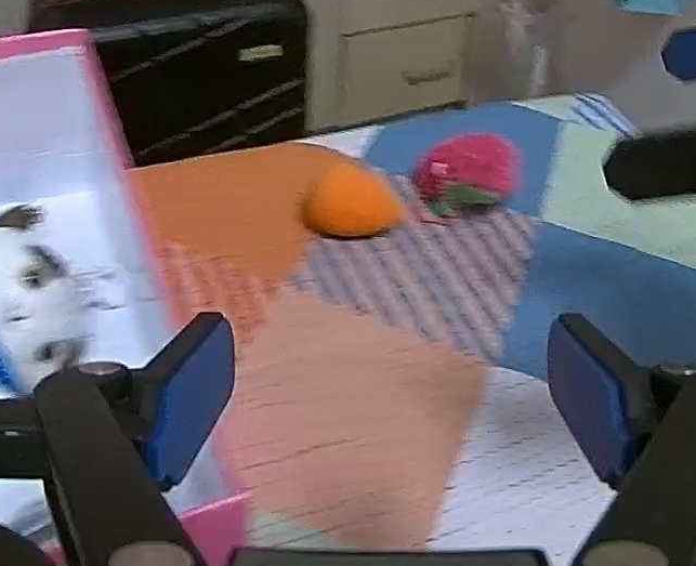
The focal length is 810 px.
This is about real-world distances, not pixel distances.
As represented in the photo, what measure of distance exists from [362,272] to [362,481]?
0.437 feet

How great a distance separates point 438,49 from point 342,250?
41.12 inches

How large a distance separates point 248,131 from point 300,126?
0.250ft

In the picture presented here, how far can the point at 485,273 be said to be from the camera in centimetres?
45.1

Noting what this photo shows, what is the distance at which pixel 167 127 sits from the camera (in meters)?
0.99

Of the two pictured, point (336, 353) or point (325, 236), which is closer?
point (336, 353)

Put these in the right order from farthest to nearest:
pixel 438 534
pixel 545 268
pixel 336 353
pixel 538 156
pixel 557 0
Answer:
pixel 557 0 > pixel 538 156 > pixel 545 268 > pixel 336 353 > pixel 438 534

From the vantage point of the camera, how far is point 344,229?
1.489ft

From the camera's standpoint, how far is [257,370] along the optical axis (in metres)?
0.40

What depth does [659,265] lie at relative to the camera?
46.4 cm

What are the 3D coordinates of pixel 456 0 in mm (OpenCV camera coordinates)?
(190, -494, 1348)

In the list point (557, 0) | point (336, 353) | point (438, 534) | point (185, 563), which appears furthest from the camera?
point (557, 0)

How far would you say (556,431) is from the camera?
379 mm

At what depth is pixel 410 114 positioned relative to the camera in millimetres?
1490

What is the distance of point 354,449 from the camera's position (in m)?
0.37

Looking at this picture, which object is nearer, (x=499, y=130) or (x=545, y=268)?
(x=545, y=268)

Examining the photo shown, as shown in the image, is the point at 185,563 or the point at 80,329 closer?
the point at 185,563

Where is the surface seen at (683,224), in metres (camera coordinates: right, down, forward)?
(0.217, -0.033, 0.492)

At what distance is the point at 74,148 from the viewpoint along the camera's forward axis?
1.453 feet

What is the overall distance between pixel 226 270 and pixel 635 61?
92.9cm

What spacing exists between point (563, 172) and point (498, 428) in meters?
0.22

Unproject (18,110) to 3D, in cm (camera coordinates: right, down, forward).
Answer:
(-18.3, -8.9, 41.2)

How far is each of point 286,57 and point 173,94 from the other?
0.15 meters
